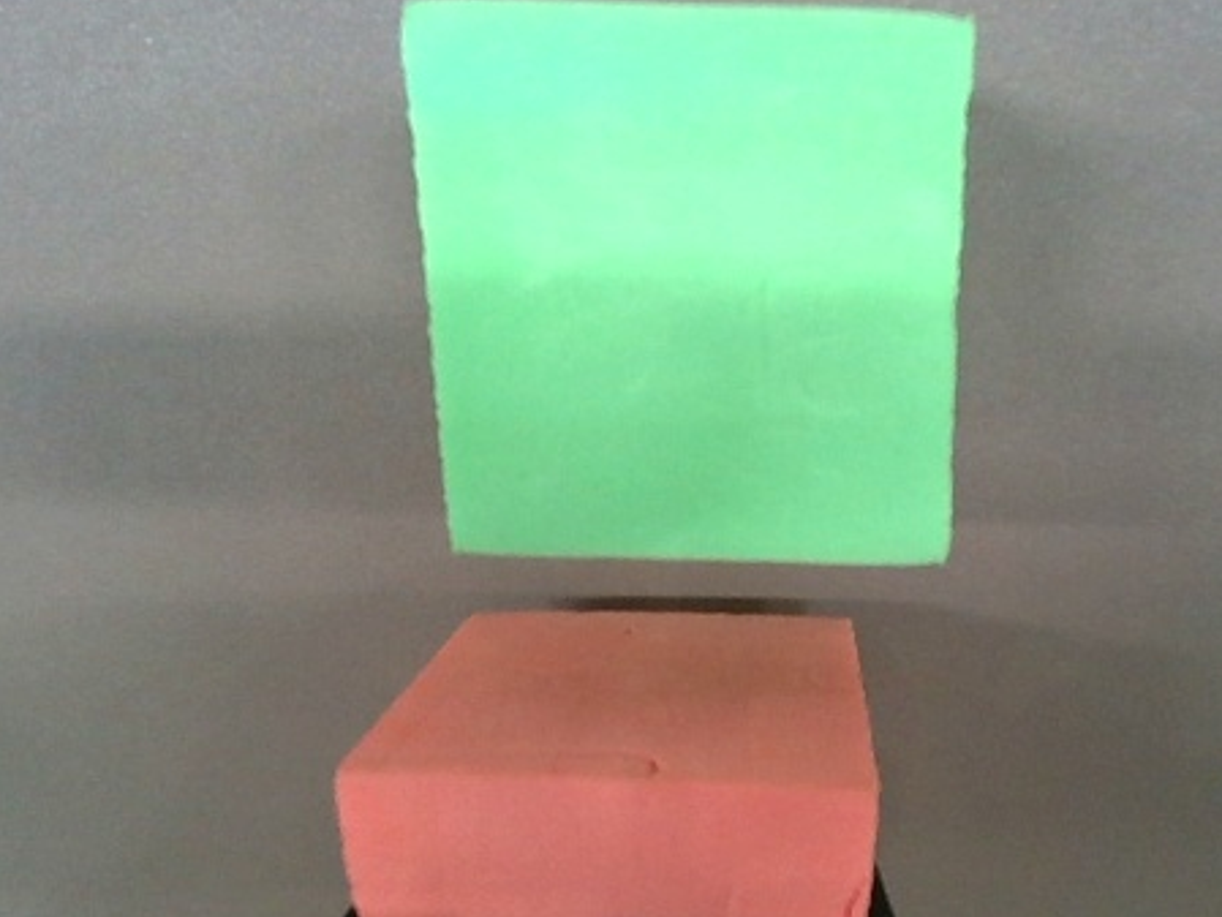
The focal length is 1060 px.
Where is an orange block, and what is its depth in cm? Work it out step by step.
Location: (608, 817)
Edge pixels: (352, 897), (866, 897)
Size in the image = 866 - 352 = 514 px
Real size ~ 6.0 cm
Distance from the camera = focal length * real size / size in the image = 1060 * 6.0 / 514 = 12.4 cm
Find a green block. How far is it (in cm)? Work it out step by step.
Location: (692, 205)
Edge pixels: (675, 556), (689, 6)
Size in the image = sqrt((689 - 675)**2 + (556 - 6)**2) = 550 px
Real size ~ 6.0 cm
Distance from the camera = focal length * real size / size in the image = 1060 * 6.0 / 550 = 11.6 cm
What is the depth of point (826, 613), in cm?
18.7
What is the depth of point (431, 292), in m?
0.117
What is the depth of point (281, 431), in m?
0.181
